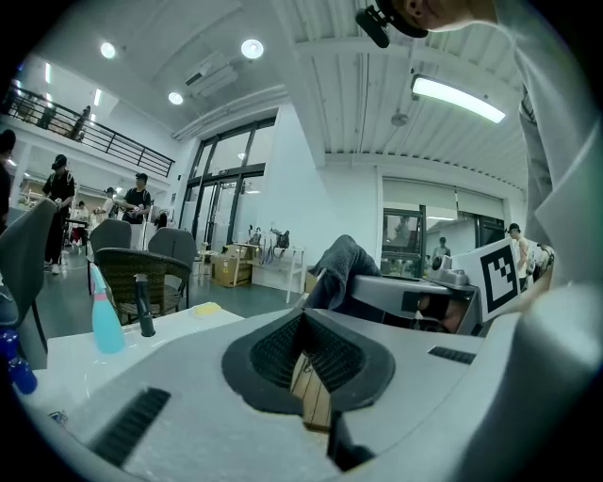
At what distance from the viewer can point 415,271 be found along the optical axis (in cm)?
224.6

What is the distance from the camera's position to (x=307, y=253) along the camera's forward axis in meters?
2.543

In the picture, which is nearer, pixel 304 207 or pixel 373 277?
pixel 373 277

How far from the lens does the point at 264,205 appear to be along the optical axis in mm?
2857

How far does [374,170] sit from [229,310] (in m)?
3.197

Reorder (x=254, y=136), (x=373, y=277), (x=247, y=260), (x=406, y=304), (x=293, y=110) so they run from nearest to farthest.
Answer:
(x=406, y=304), (x=373, y=277), (x=247, y=260), (x=293, y=110), (x=254, y=136)

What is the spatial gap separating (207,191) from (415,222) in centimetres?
551.7

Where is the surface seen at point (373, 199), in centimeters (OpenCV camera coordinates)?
(130.1, -70.9, 234.3)

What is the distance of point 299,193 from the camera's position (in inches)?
105.82

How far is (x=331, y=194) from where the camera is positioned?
253.2 cm

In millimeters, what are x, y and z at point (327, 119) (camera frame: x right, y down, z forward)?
(380, -1730, 1679)

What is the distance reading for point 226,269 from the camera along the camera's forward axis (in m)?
2.111

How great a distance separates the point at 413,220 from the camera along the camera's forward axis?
2349 millimetres

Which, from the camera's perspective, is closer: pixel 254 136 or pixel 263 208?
pixel 263 208

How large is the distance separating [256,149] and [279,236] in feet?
10.117

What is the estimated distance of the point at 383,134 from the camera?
176.6 centimetres

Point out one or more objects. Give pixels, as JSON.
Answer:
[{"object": "wooden cabinet", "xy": [313, 395]}]

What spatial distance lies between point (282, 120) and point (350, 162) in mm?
2265
